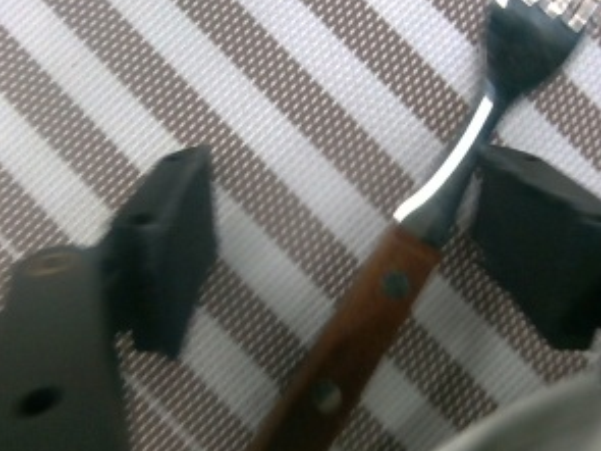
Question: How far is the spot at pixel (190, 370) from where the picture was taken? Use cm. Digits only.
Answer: 10.4

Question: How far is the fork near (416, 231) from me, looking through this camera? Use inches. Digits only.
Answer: 3.8

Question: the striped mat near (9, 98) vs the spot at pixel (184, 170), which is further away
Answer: striped mat near (9, 98)

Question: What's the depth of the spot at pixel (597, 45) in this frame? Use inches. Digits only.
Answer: 4.1

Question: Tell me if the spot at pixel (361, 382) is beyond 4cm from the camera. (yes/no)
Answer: yes

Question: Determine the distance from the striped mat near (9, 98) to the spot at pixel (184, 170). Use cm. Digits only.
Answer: 5.9

